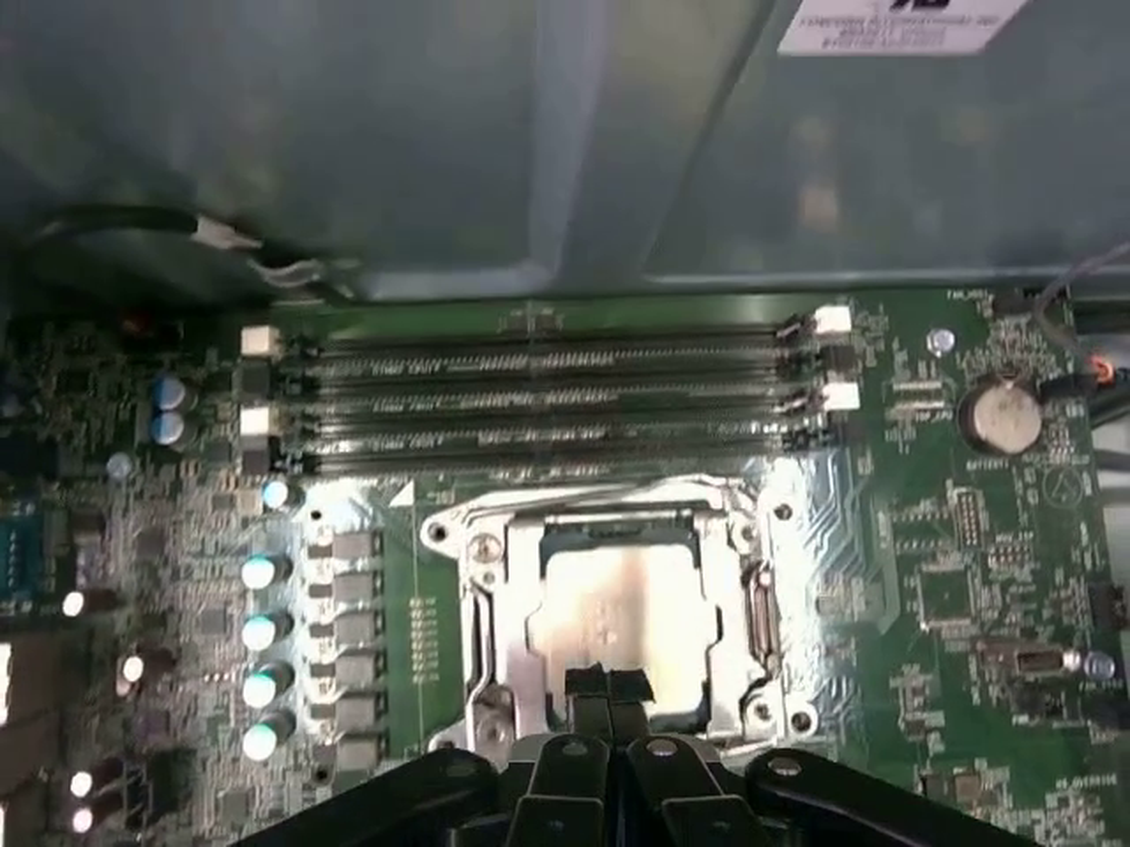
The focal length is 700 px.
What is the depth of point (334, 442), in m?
0.187
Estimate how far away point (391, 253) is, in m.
0.171
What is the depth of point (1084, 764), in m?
0.193
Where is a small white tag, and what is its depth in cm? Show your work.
Pixel: (830, 27)
Opposite edges: (788, 28), (1000, 28)
Apparent span = 1000 − 788 = 212 px
Real span ≈ 3.0 cm
Distance = focal length × real span / apparent span = 700 × 3.0 / 212 = 9.9 cm
